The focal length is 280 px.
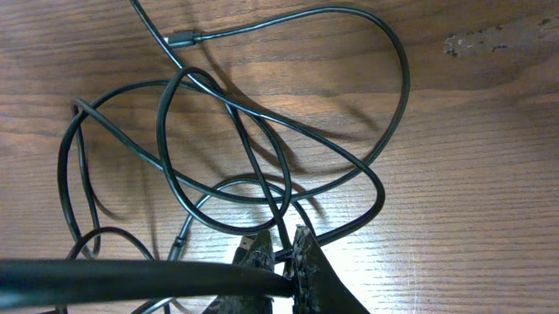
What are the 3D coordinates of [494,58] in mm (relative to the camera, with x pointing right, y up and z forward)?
(143, 64, 184)

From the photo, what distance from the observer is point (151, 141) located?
23.4 cm

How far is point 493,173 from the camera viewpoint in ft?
0.616

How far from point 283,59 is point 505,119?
15.5 cm

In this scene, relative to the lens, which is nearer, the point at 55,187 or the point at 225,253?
the point at 225,253

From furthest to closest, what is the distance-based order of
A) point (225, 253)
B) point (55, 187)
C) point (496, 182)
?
point (55, 187) → point (225, 253) → point (496, 182)

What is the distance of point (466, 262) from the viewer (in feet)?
0.636

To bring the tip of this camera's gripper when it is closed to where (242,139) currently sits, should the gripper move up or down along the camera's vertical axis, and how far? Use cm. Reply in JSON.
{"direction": "up", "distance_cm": 4.8}

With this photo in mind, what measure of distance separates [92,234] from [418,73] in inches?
11.55

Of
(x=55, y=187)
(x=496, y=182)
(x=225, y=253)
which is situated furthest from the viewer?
(x=55, y=187)

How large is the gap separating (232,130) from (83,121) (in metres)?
0.137

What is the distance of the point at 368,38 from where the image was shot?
19.8 centimetres

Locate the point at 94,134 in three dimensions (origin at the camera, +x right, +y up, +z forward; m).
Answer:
(-0.157, 0.018, 0.243)

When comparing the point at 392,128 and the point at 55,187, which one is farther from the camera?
the point at 55,187

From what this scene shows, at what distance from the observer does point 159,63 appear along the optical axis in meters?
0.228

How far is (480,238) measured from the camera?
0.628 feet

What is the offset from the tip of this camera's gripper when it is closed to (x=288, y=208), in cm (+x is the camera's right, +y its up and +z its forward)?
(0.9, -0.6, 12.1)

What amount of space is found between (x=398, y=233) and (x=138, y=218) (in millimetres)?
208

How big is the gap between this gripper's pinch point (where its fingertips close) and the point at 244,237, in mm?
133

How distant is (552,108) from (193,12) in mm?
258

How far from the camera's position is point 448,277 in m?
0.197

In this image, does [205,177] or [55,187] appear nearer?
[205,177]

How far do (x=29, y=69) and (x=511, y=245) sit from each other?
409mm

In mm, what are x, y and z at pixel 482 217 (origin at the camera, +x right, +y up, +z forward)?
(140, -42, 191)

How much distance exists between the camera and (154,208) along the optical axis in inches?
9.32

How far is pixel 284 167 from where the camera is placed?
0.681 ft

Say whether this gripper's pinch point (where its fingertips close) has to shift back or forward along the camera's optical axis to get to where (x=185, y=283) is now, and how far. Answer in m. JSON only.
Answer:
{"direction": "back", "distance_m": 0.049}
